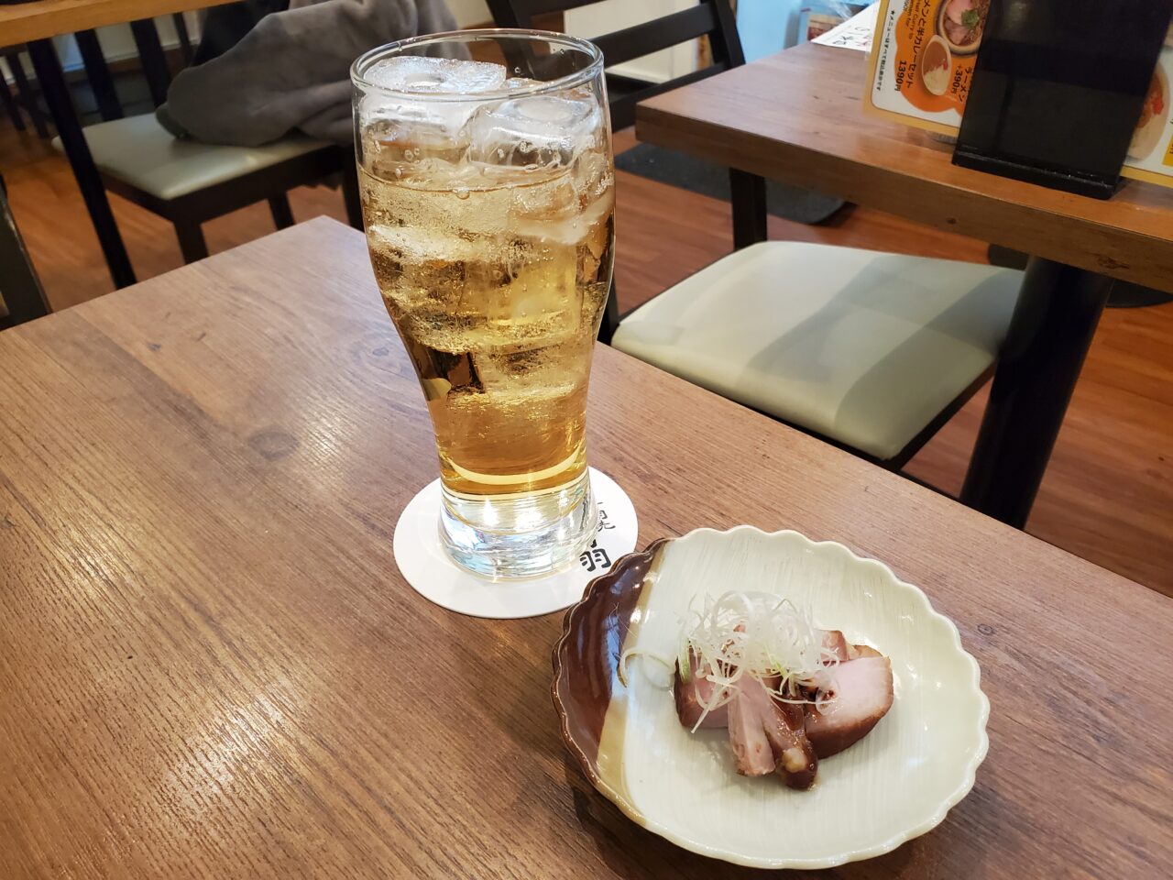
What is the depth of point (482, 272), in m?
0.251
